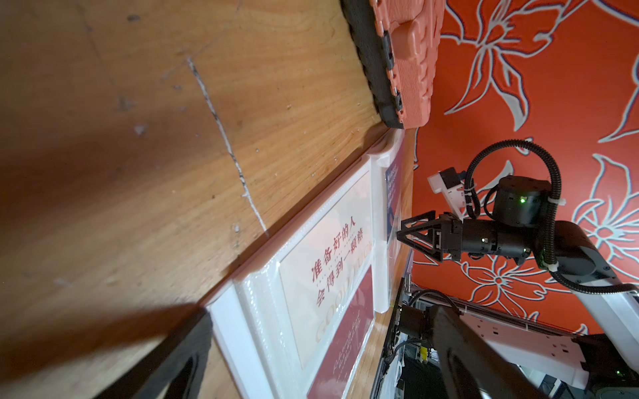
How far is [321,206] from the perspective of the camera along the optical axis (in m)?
0.167

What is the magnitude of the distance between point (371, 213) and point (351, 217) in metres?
0.065

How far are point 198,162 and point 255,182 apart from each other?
0.103ft

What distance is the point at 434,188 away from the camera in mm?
432

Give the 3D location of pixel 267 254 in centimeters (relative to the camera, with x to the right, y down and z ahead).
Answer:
(-3.0, 3.2, 12.3)

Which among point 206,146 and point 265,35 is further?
point 265,35

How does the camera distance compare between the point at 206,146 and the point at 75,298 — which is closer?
the point at 75,298

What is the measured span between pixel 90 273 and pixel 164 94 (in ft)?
0.181

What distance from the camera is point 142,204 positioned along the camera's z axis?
7.3cm

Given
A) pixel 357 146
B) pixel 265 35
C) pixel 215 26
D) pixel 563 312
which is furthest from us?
pixel 563 312

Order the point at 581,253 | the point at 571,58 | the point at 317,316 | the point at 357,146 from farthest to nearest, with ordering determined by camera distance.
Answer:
1. the point at 571,58
2. the point at 581,253
3. the point at 357,146
4. the point at 317,316

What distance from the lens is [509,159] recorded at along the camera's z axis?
0.588 metres

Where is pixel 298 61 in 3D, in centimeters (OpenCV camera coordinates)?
(-1.5, -7.5, 13.6)

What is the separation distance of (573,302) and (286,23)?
3.340 feet

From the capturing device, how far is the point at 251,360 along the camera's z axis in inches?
4.78

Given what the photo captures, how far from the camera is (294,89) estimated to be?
13.4 centimetres

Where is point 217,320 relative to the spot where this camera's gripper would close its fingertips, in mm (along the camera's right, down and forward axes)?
(-48, 4, 6)

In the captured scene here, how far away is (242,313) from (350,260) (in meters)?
0.136

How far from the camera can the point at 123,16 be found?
6.4 cm

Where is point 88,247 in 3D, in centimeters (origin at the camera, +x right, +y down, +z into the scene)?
(-6.6, 1.4, 6.3)

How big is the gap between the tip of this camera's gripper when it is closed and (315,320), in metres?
0.091

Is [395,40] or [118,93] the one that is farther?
[395,40]

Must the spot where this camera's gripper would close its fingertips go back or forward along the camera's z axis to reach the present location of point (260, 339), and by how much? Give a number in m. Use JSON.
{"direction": "forward", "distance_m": 0.027}

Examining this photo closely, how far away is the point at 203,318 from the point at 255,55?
11.0 cm

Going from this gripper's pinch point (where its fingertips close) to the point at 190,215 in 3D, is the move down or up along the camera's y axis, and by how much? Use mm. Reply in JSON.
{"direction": "up", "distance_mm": 42}

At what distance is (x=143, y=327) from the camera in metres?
0.077

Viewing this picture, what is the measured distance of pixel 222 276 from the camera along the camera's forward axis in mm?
103
